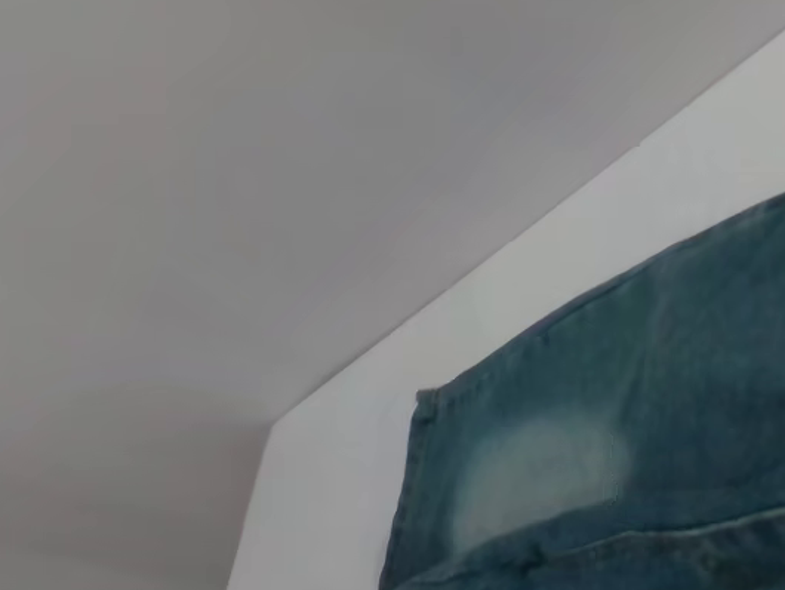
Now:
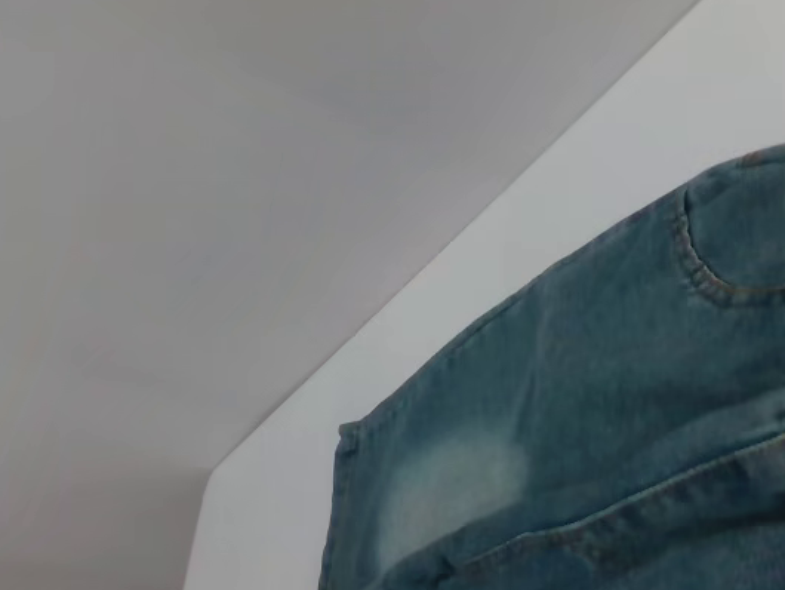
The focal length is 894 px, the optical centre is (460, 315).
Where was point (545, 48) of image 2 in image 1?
[686, 9]
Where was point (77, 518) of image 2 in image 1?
[139, 454]
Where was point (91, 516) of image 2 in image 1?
[152, 454]
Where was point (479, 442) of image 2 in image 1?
[574, 426]
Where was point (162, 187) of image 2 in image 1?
[260, 132]
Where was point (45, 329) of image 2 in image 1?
[127, 268]
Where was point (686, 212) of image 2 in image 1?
out of view
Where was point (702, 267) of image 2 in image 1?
out of view
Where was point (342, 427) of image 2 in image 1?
[420, 393]
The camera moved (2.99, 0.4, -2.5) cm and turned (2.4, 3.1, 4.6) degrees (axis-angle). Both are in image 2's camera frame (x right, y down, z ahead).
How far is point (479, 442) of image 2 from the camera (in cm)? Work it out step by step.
In image 1: (574, 426)
Lens distortion: small
Corrected for the turn = (574, 426) rotated by (-2.4, -3.1, -4.6) degrees = (536, 456)
Disparity in x = 536 − 479 = 57 px
Pixels from centre = 536 − 460 = 76 px
Depth = (focal length × move right − pixels from centre × move ahead) ÷ disparity = (894 × 2.99 − 76 × (-2.5)) ÷ 57 = (2673.06 − (-190)) ÷ 57 = 2863.06 ÷ 57 = 50.2 cm
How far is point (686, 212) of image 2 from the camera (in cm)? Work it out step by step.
In image 1: out of view, so can't triangulate
Depth by eye ≈ 39.4 cm
